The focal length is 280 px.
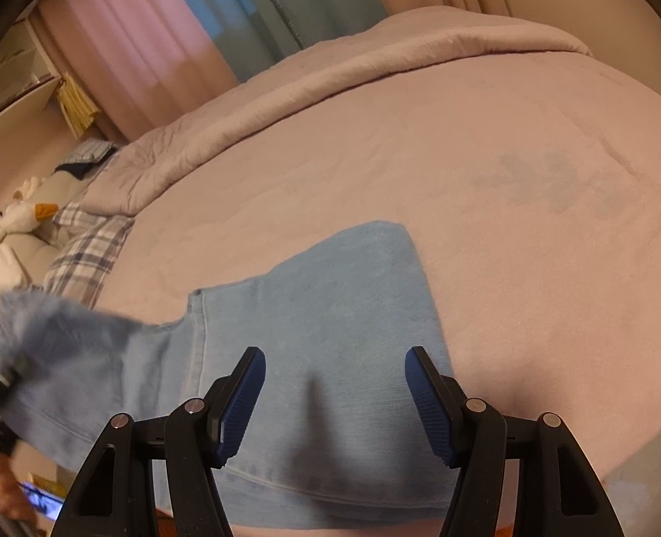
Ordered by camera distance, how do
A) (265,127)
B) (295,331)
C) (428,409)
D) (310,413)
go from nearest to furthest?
(428,409), (310,413), (295,331), (265,127)

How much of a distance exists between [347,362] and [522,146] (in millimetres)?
262

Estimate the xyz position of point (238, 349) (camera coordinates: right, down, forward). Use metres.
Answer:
(-0.068, 0.059, 0.188)

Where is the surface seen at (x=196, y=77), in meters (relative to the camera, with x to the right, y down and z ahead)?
(-0.680, -0.972, 1.026)

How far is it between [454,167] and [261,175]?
29.3cm

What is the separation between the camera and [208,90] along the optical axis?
109.3 centimetres

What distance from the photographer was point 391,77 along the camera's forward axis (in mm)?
477

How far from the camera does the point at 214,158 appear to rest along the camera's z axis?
64.5 cm

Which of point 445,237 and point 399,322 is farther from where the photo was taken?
point 445,237

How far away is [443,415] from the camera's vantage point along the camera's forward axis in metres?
0.069

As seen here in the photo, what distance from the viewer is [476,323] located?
0.139 metres

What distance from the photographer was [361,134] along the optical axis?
34.8 cm

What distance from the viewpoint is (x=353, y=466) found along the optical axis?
10.9cm

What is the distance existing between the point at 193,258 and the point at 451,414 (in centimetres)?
36.3

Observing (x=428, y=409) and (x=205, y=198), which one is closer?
(x=428, y=409)

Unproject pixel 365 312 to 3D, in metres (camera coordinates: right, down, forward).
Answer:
(0.020, 0.025, 0.155)

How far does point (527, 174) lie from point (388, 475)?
247 millimetres

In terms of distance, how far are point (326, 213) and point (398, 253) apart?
12.0 centimetres

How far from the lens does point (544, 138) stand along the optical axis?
200mm

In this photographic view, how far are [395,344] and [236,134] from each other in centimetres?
65.0

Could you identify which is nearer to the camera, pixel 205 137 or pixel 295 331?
pixel 295 331

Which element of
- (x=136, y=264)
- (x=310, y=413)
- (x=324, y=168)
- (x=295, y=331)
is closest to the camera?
(x=310, y=413)

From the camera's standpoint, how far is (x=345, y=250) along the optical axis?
0.183 m
